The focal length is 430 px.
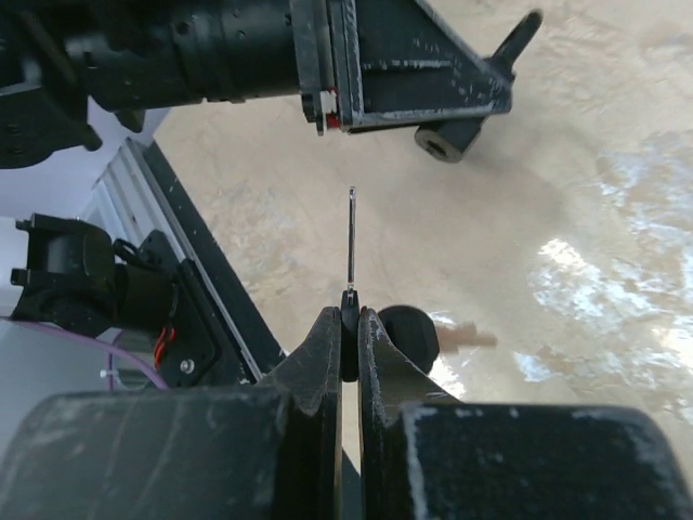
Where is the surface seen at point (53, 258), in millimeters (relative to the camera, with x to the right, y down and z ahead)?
(-238, -6, 332)

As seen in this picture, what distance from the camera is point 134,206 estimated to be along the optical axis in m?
0.55

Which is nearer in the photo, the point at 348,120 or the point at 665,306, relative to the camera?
the point at 348,120

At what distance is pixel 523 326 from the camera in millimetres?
269

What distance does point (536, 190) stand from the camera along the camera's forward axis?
286mm

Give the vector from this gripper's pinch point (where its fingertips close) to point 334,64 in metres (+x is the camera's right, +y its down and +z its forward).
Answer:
(-0.007, -0.102, 0.028)

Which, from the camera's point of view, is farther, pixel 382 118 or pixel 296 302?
pixel 296 302

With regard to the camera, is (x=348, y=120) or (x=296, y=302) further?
(x=296, y=302)

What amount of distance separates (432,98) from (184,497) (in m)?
0.20

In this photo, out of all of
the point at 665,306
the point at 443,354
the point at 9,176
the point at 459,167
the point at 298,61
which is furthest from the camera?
the point at 9,176

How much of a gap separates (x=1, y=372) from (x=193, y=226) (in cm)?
41.9

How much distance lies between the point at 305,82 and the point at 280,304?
234 mm

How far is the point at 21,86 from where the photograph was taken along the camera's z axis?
0.584ft

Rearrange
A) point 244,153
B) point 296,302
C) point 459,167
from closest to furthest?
point 459,167, point 296,302, point 244,153

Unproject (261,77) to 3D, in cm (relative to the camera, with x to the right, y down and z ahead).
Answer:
(-4.5, -9.1, 20.3)

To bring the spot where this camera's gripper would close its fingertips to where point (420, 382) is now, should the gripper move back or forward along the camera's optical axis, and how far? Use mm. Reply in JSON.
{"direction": "back", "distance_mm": 66}

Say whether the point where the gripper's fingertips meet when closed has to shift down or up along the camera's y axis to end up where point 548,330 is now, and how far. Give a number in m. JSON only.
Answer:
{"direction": "down", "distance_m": 0.022}

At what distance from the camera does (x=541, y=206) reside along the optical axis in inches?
11.10

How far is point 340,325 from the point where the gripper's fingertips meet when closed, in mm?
25

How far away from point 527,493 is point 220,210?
1.534ft

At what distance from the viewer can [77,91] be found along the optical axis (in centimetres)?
20.1

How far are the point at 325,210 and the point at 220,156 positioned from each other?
0.598 ft

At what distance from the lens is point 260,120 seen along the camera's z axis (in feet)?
1.52

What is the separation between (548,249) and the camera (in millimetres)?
273

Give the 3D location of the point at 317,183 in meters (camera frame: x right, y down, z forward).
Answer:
(-0.034, -0.077, 0.395)

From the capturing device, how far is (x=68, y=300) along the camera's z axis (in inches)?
13.12

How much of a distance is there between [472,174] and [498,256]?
0.219 feet
